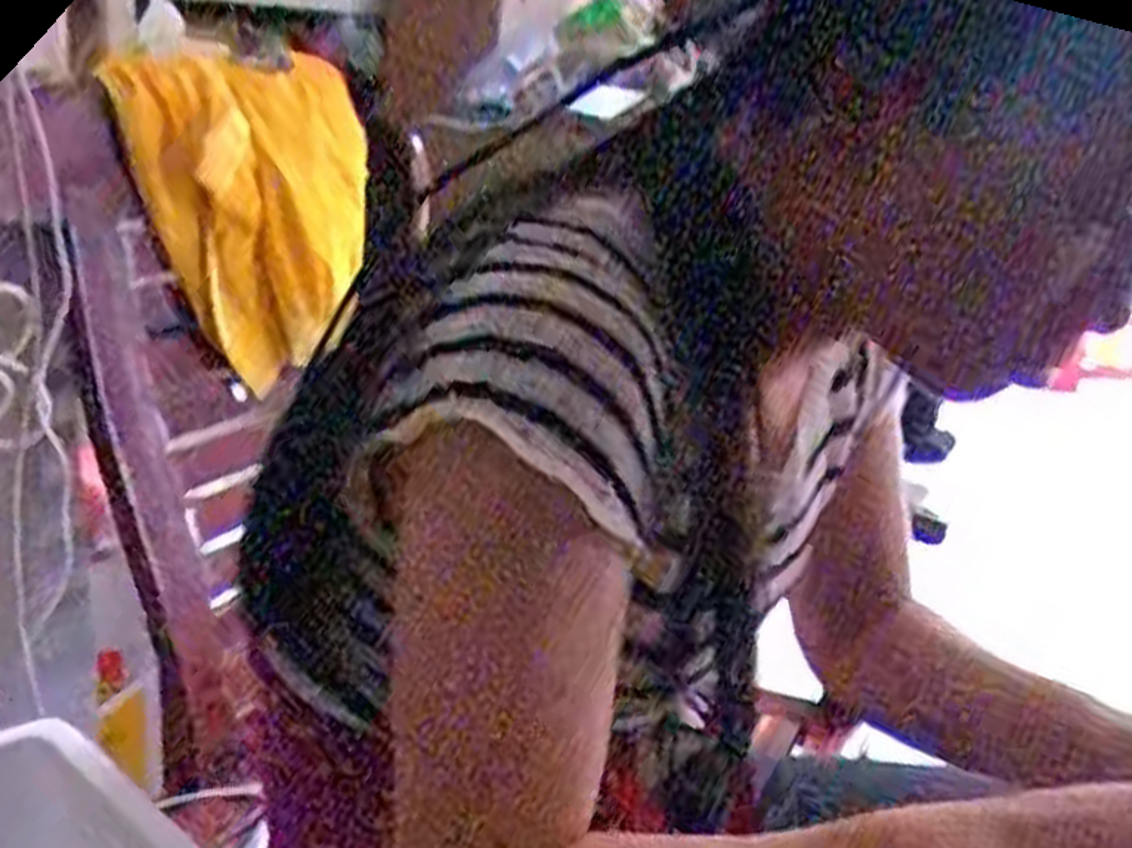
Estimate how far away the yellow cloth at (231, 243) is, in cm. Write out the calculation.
Opposite edges: (130, 52), (264, 397)
Actual size ≈ 33.6 cm
Size in pixels = √((264 − 130)² + (397 − 52)²) = 370 px
Focal length ≈ 1180 px
Distance from the camera = focal length × actual size / size in pixels = 1180 × 33.6 / 370 = 107.2 cm
